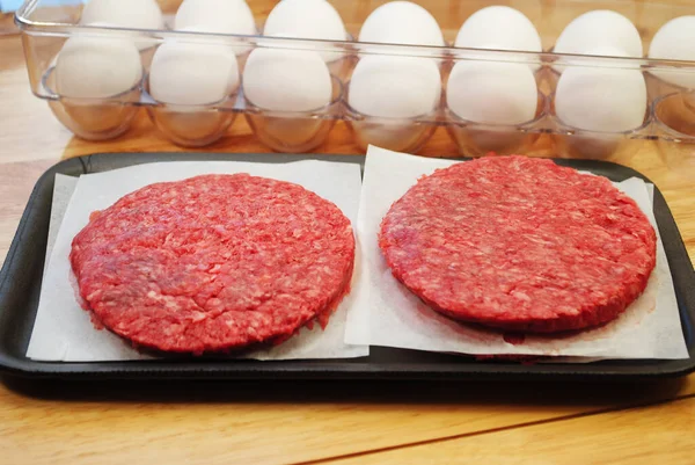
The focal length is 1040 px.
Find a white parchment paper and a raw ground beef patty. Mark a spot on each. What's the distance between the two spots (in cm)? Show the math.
White parchment paper: at (456, 338), depth ≈ 41.1 cm
Raw ground beef patty: at (213, 262), depth ≈ 42.7 cm
Difference in the image plane ≈ 10.2 cm
Depth difference = 42.7 - 41.1 = 1.6 cm
Straight-line distance = √(difference in the image plane² + depth difference²) = √(10.2² + 1.6²) = 10.3 cm
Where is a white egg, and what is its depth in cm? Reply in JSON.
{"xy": [395, 87], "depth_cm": 49.7}
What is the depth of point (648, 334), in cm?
41.6
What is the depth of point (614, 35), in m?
0.531
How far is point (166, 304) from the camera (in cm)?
40.7
